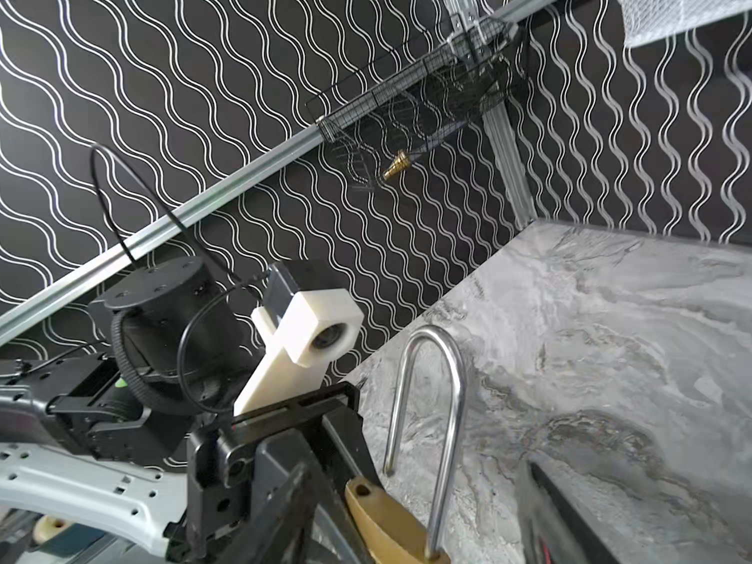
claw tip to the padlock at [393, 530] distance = 6.6 cm.
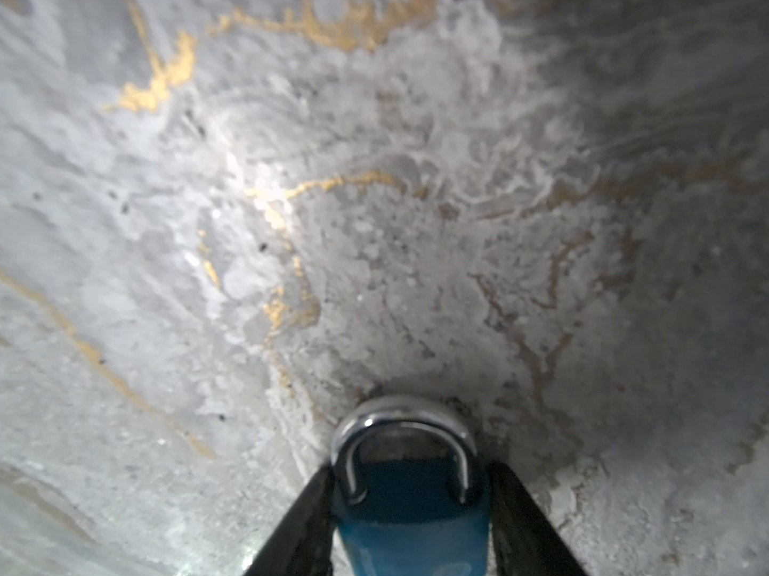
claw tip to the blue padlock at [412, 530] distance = 1.0 cm.
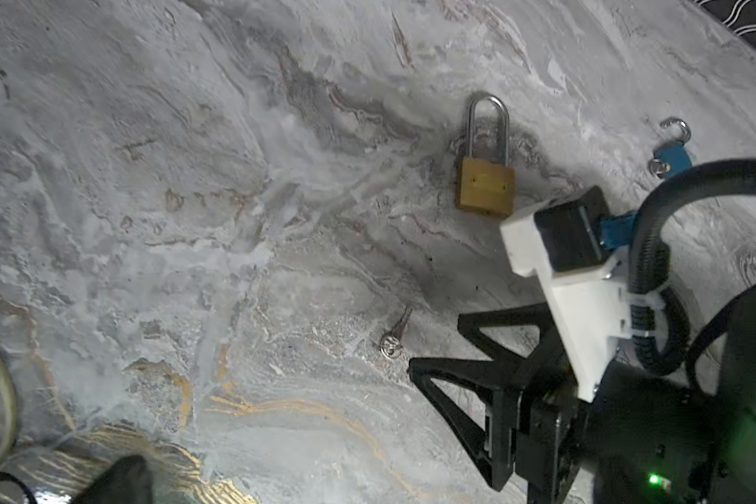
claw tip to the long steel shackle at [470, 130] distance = 38.7 cm.
